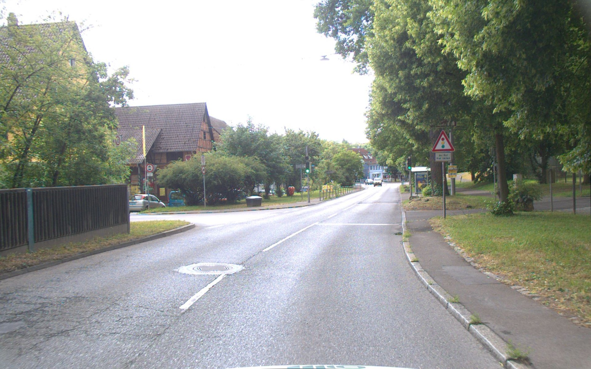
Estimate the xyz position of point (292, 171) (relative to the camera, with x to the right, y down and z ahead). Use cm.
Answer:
(-84, -98, 5257)

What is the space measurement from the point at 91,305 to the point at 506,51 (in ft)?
21.5

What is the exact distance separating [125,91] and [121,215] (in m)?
5.94

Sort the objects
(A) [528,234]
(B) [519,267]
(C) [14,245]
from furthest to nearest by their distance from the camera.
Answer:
(A) [528,234]
(C) [14,245]
(B) [519,267]

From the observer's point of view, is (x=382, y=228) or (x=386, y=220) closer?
(x=382, y=228)

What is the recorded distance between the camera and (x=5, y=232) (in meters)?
8.38

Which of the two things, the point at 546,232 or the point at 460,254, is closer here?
the point at 460,254

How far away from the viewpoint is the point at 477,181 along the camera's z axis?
69.7 meters

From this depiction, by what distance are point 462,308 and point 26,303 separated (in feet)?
17.7

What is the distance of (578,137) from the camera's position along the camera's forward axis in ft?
30.8

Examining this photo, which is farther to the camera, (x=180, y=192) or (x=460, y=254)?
(x=180, y=192)

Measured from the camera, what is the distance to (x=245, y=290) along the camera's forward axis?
23.3ft

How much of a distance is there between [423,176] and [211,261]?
147ft

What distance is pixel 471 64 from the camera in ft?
26.0

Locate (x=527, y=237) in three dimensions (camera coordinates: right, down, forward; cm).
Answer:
(511, 121, 1118)

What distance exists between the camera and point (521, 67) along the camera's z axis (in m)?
7.61

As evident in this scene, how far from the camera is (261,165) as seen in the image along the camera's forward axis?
4443 centimetres

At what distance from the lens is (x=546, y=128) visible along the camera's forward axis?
364 inches

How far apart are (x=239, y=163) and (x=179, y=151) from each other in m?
18.1

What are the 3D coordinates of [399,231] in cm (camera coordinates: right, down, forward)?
(334, 159, 1674)

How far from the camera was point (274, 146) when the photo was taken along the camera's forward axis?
151 ft

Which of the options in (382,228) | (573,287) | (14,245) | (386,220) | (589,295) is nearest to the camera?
(589,295)

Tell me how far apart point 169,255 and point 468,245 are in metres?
6.45
